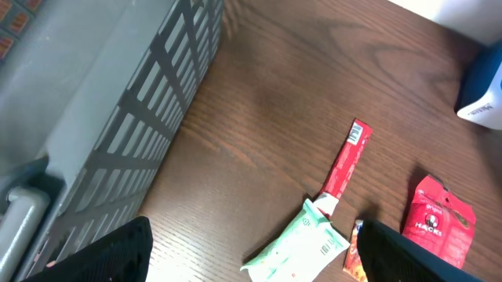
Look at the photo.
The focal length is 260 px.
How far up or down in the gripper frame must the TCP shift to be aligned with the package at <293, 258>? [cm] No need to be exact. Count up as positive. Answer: -21
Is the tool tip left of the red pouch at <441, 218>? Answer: Yes
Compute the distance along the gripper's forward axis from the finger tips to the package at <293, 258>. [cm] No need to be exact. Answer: 16
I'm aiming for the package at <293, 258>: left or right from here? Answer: right
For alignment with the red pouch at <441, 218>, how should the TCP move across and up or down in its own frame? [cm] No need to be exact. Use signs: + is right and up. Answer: 25, -17
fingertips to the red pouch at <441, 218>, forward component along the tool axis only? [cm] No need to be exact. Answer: 19
